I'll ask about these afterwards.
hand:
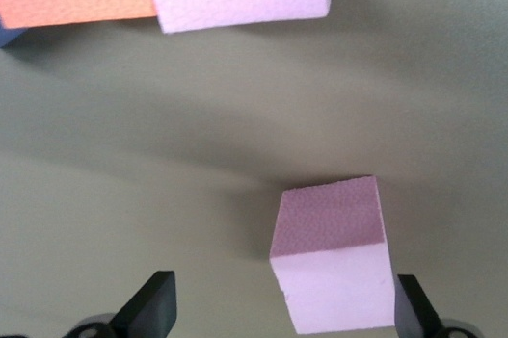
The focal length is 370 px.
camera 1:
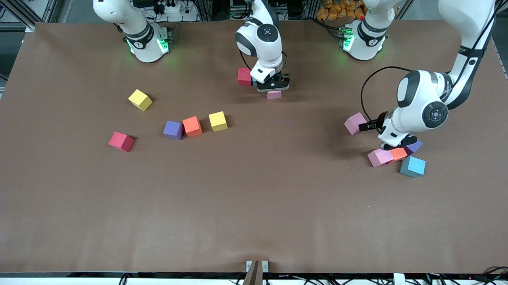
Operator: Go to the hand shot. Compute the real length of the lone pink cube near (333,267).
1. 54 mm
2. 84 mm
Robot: 2. 84 mm
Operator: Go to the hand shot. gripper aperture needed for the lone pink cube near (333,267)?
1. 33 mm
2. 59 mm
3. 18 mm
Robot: 2. 59 mm
